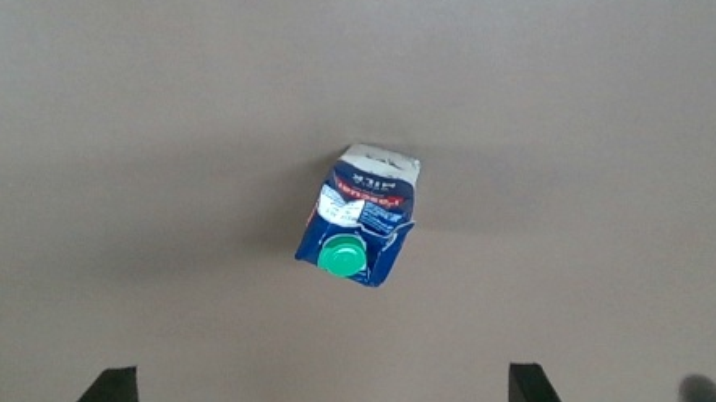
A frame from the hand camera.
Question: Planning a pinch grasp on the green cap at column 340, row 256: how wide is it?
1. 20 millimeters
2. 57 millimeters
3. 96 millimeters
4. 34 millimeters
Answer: 4

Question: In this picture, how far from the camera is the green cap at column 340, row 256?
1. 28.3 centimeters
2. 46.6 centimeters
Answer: 2

